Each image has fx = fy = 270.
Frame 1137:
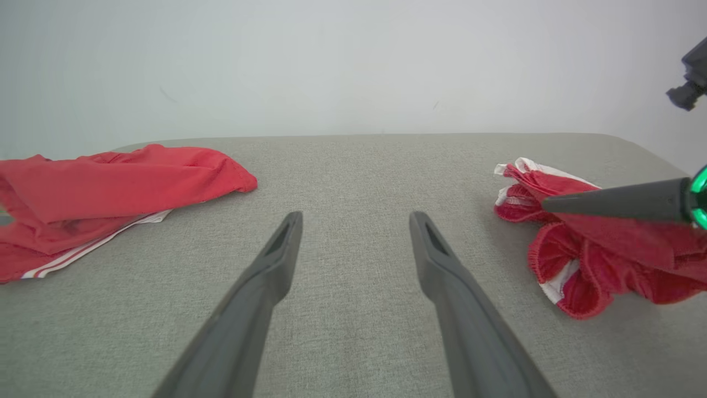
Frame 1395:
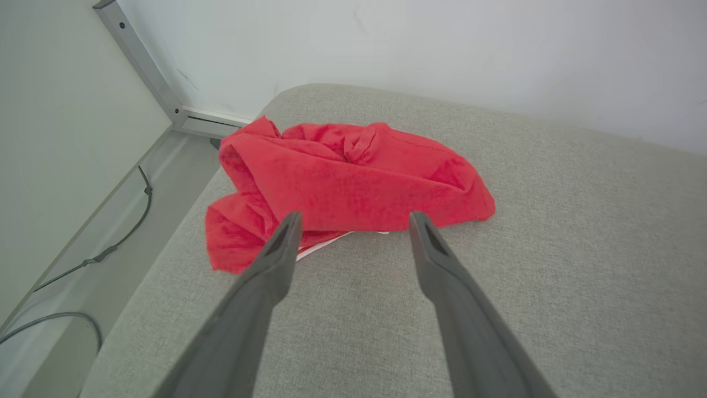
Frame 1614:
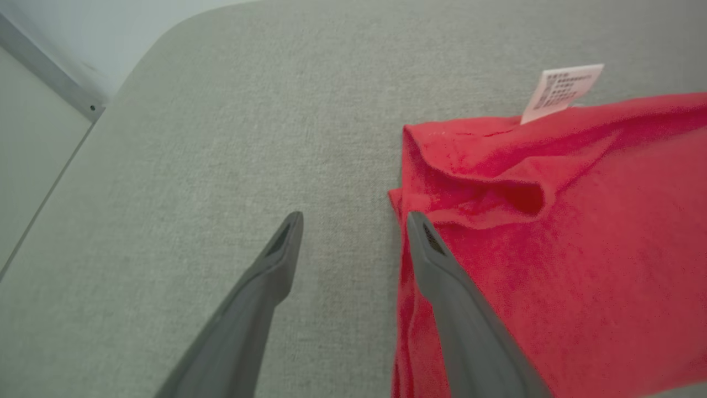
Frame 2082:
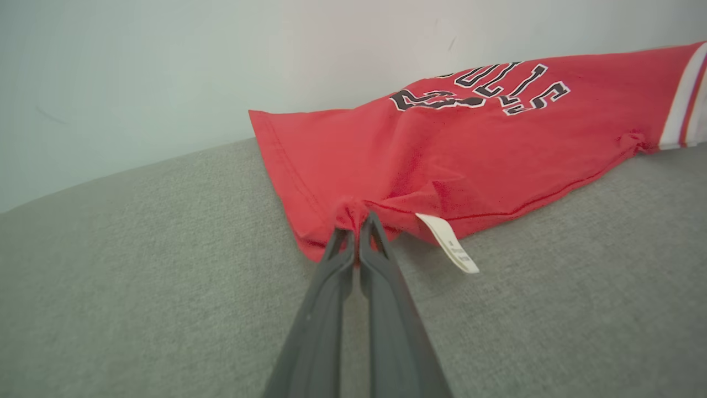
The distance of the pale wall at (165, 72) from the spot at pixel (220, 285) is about 31.9 cm.
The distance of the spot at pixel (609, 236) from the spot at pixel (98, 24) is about 48.2 cm.
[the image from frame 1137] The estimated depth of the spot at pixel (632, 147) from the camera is 53.3 cm.
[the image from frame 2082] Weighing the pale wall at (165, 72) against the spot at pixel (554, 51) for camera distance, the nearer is the pale wall at (165, 72).
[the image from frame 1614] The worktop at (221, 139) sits 18.0 cm from the camera.
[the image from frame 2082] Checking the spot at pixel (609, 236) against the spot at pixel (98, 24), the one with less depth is the spot at pixel (609, 236).
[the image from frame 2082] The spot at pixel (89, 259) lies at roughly 16.8 cm from the camera.
